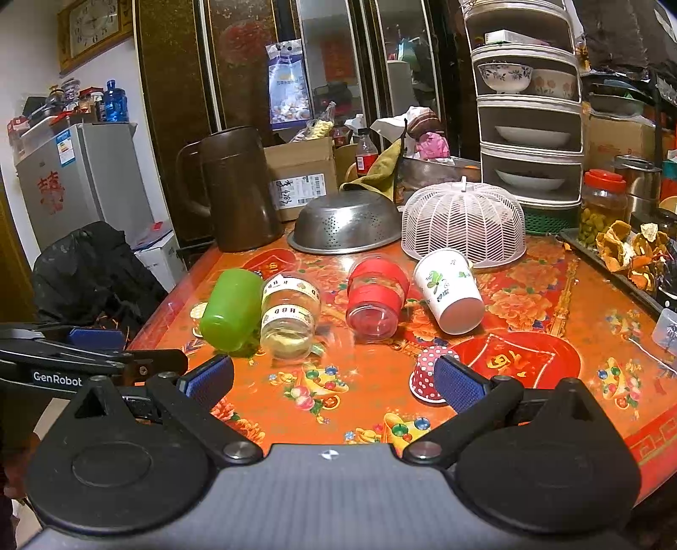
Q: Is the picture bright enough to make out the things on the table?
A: Yes, well lit
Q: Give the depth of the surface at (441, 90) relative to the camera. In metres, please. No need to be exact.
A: Approx. 1.03 meters
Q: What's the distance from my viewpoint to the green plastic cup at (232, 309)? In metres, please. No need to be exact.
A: Approx. 0.33 meters
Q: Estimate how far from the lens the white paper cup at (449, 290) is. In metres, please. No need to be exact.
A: Approx. 0.30 meters
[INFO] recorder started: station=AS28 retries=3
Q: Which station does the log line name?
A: The log line names station AS28.
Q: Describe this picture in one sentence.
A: A black gripper faces a table with a bright patterned cloth, holding several cups and containers, with kitchenware and a rack of bowls behind them.
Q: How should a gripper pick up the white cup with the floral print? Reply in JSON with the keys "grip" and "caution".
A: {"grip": "close the jaws gently around the sides of the cup", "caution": "use light force so the cup is not crushed"}
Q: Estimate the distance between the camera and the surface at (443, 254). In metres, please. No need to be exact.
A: Approx. 0.33 meters
